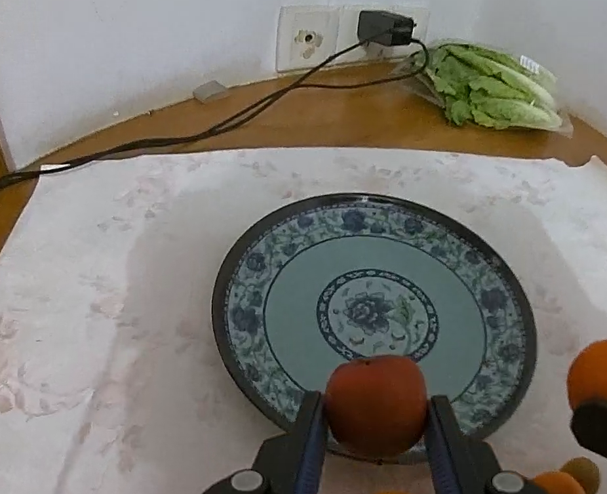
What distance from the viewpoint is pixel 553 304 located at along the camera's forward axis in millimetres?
230

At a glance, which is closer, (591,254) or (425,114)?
(591,254)

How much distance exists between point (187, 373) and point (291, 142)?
0.793ft

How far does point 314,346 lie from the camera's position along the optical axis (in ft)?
0.651

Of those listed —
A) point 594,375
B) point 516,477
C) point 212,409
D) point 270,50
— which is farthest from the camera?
point 270,50

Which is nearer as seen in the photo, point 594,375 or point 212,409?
point 594,375

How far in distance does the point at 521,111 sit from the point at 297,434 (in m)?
0.465

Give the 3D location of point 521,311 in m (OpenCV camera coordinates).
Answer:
(0.124, 0.035, 0.204)

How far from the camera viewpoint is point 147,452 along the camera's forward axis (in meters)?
0.157

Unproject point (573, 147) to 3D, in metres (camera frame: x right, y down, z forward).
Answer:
(0.348, -0.147, 0.436)

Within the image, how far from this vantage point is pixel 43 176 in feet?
1.045

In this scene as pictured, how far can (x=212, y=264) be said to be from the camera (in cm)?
24.3

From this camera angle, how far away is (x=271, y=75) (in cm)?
47.8

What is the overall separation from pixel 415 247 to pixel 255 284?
10.6cm

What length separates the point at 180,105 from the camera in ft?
1.380

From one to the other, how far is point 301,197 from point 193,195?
0.082 m

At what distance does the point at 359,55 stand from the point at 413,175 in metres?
0.295

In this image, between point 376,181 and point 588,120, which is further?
point 588,120

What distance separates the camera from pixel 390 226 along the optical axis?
26.2cm

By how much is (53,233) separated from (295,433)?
25.8 cm

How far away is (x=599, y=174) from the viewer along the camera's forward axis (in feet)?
1.202

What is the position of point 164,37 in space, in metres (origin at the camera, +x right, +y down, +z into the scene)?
(-0.155, -0.225, 0.371)

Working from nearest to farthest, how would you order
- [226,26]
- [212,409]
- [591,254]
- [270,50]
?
[212,409] → [591,254] → [226,26] → [270,50]
